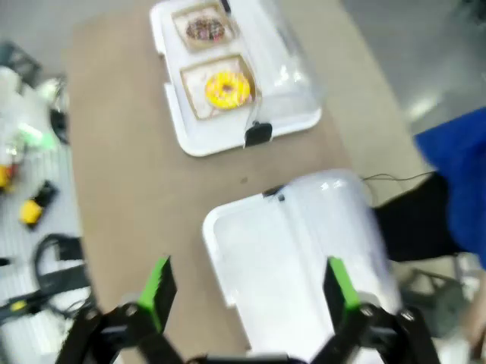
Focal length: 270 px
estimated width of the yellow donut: 9 cm
